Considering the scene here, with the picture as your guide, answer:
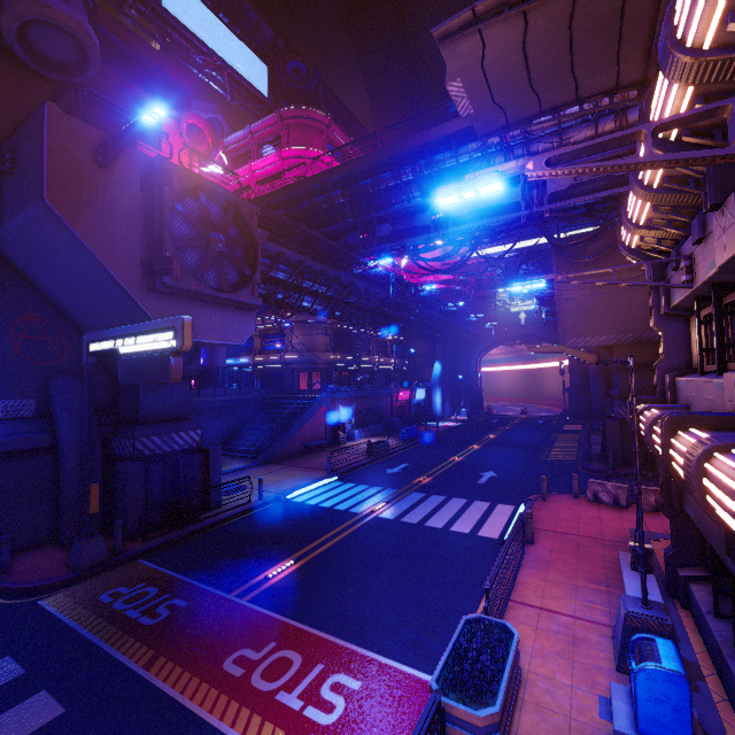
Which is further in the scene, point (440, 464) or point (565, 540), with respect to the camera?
point (440, 464)

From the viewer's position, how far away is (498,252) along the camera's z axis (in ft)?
180

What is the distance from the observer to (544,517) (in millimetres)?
14375

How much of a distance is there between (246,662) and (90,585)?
6.38 meters

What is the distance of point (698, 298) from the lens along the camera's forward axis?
7.36m

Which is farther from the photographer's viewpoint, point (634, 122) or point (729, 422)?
point (634, 122)

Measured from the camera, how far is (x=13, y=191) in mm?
11203

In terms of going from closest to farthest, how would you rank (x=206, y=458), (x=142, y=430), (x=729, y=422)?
1. (x=729, y=422)
2. (x=142, y=430)
3. (x=206, y=458)

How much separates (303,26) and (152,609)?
282 feet

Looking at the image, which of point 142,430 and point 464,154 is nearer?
point 142,430

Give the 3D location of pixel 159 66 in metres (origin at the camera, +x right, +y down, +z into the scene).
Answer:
(-19.67, -28.45, 34.69)

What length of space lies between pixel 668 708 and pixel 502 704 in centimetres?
240

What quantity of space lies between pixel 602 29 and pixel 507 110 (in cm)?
254

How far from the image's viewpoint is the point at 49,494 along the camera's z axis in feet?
43.8

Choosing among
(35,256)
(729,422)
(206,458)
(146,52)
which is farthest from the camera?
(146,52)

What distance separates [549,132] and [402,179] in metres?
7.97

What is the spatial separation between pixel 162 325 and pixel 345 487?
13455mm

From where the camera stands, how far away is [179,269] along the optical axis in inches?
474

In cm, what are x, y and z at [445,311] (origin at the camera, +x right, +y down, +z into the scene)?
(789, -567, 3741)

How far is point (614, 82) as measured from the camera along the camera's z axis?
8953 millimetres

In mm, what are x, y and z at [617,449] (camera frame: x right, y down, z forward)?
(15059, 4951, 22156)

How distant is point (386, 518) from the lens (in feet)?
50.0

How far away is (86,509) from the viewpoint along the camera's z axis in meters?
11.6
